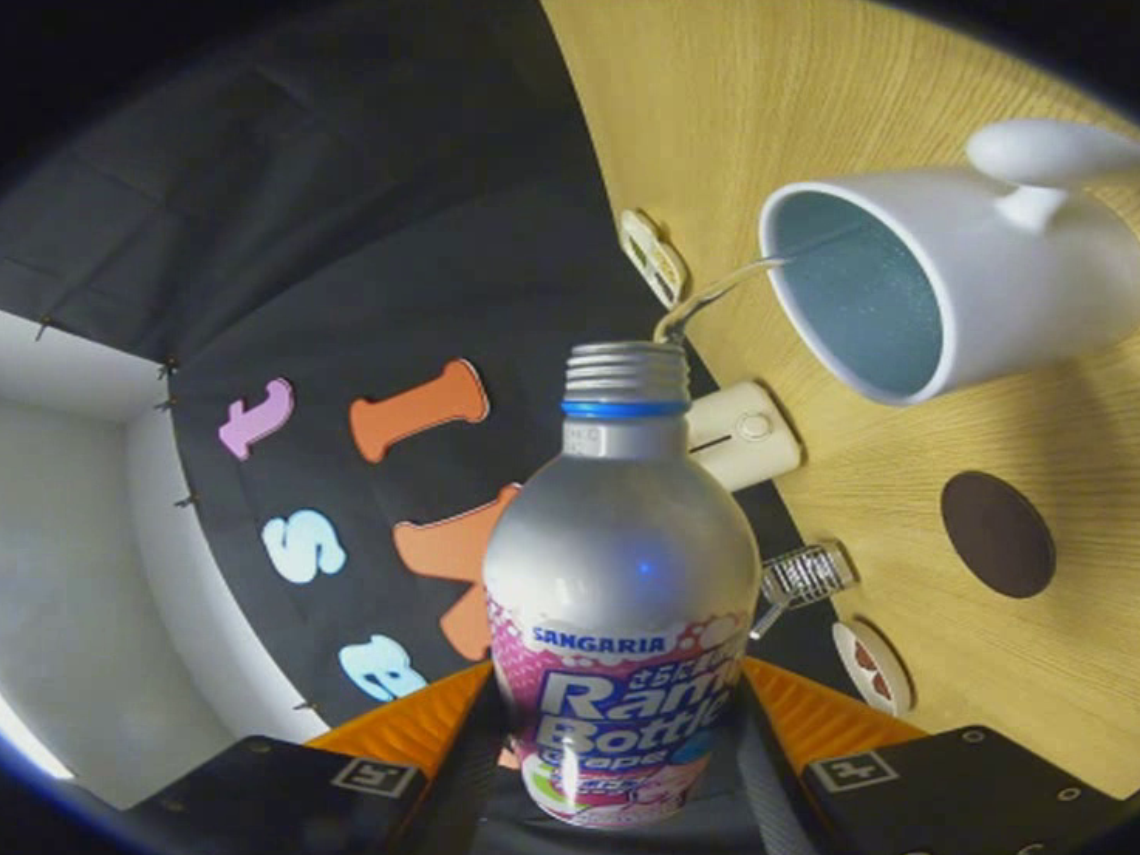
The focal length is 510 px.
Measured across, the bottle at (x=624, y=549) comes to 6 cm.
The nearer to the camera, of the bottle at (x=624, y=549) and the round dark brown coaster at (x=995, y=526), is the bottle.
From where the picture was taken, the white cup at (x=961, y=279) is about 8 cm away.
